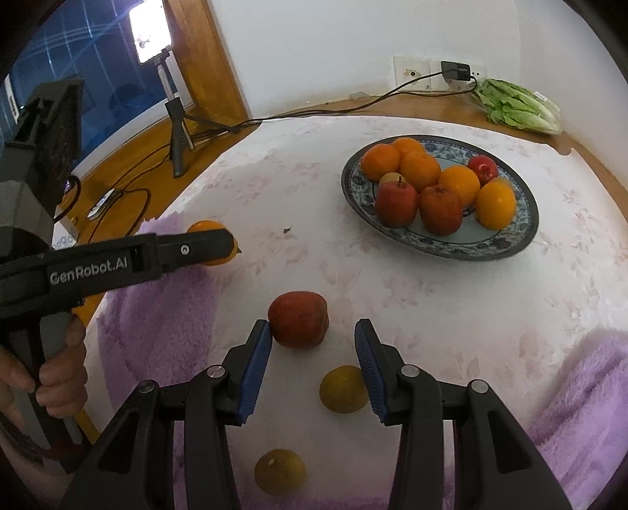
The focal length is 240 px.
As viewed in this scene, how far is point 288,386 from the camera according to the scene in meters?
0.119

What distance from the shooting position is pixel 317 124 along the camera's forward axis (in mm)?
344

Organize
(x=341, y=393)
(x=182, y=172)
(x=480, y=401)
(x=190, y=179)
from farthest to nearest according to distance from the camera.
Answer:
(x=182, y=172), (x=190, y=179), (x=341, y=393), (x=480, y=401)

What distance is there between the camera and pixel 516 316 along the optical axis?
110mm

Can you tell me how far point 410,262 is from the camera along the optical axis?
5.97 inches

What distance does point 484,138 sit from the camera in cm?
24.0

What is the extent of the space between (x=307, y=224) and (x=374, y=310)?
9.0cm

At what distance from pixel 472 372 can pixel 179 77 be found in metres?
0.668

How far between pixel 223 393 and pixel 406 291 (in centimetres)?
11.5

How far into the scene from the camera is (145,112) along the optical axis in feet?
1.379

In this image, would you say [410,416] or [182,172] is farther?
[182,172]

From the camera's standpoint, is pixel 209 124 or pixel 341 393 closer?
pixel 341 393

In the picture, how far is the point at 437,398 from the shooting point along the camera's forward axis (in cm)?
5.9

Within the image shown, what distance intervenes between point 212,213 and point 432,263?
0.211 metres

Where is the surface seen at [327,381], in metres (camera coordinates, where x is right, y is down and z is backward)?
(0.006, 0.055, -0.102)

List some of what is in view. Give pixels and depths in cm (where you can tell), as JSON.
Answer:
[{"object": "white floral cloth", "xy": [314, 188], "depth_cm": 22.2}, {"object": "red apple", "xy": [297, 318], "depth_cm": 10.9}, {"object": "blue patterned plate", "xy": [525, 232]}, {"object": "tripod", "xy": [177, 130], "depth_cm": 34.0}]

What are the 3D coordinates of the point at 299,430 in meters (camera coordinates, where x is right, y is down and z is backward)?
(-0.008, 0.086, -0.103)

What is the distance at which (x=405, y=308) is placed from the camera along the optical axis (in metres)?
0.134
